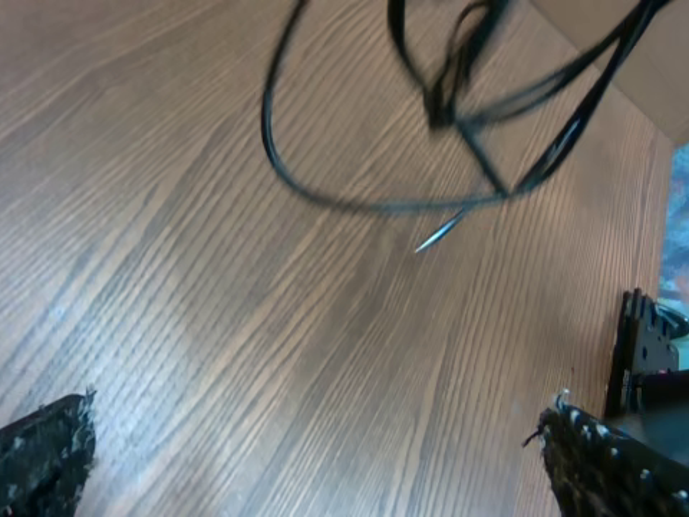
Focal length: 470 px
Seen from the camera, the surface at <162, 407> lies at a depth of 31 cm.
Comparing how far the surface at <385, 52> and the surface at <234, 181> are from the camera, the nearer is the surface at <234, 181>.
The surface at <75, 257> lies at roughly 31 cm from the camera.
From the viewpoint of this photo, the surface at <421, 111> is 55 cm away.
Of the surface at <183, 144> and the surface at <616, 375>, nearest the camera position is the surface at <183, 144>.
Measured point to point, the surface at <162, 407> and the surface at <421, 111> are 42 cm apart.
